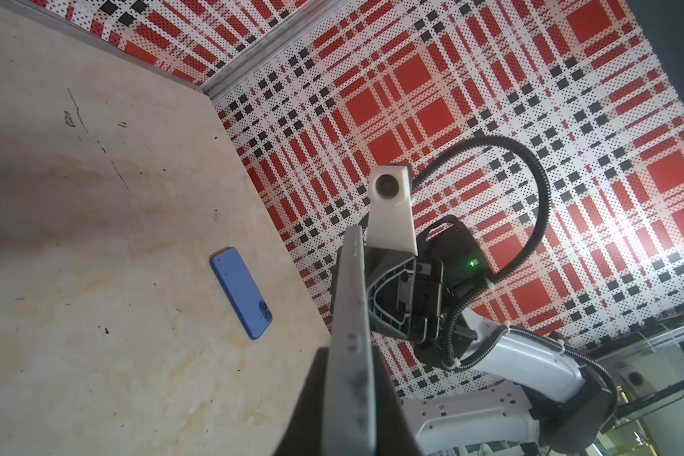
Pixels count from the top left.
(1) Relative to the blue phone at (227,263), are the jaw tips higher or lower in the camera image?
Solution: Lower.
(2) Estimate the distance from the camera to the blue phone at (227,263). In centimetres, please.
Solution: 48 cm.
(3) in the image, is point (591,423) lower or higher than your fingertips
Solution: Lower.
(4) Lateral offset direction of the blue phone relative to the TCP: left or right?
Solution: Left.
